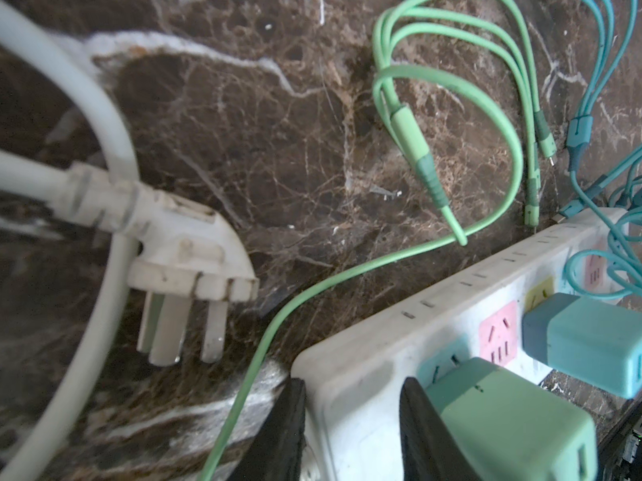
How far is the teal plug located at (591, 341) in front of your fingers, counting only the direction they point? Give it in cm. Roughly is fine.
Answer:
3 cm
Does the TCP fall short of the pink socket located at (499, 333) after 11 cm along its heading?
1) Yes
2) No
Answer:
2
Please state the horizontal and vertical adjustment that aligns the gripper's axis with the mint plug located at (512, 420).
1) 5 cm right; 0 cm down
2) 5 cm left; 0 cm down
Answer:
1
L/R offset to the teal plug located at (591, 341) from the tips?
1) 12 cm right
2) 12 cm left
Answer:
1
